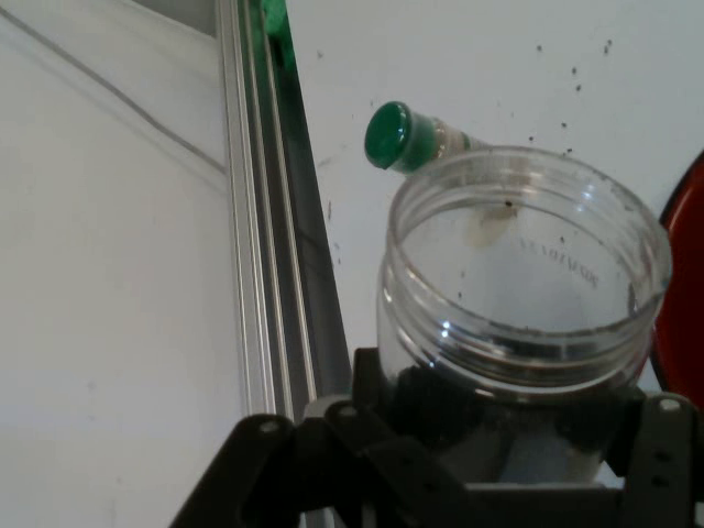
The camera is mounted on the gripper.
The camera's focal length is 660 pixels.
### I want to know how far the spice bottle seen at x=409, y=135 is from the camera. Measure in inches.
About 14.0 in.

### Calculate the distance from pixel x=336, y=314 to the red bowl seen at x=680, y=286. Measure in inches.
About 23.4 in.

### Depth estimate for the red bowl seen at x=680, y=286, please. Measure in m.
About 0.265 m.

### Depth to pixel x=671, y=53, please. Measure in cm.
About 35.1 cm.

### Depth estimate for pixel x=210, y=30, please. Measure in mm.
About 1023 mm.

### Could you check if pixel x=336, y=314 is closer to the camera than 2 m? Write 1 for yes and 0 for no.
1

